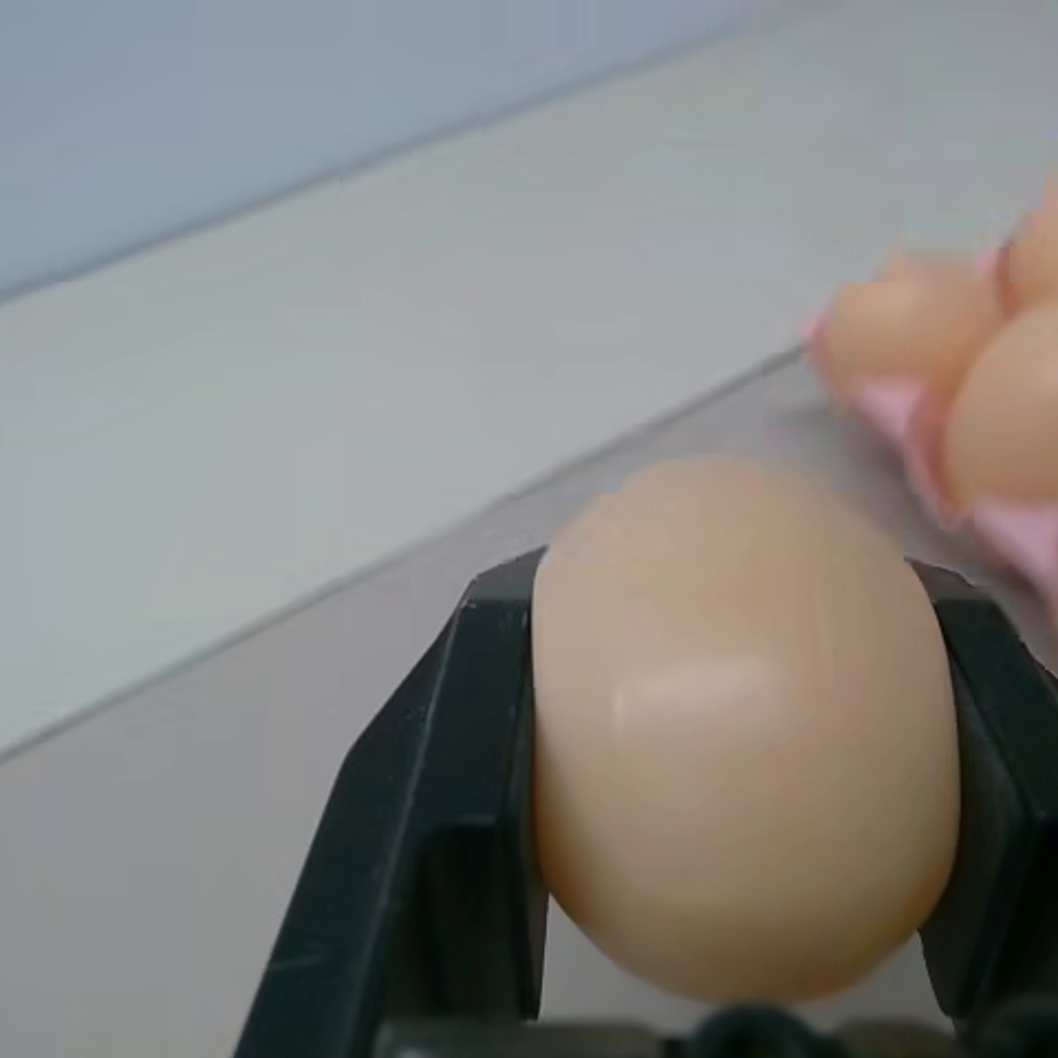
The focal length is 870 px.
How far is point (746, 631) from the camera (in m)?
0.07
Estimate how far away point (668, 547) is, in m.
0.07
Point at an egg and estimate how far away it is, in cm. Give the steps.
Pixel: (746, 754)
Edges: (537, 732), (953, 726)
Size in the image = sqrt((953 - 537)**2 + (732 - 726)**2) = 416 px
Real size ~ 3.2 cm
Depth = focal length * real size / size in the image = 870 * 3.2 / 416 = 6.7 cm
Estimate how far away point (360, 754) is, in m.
0.07
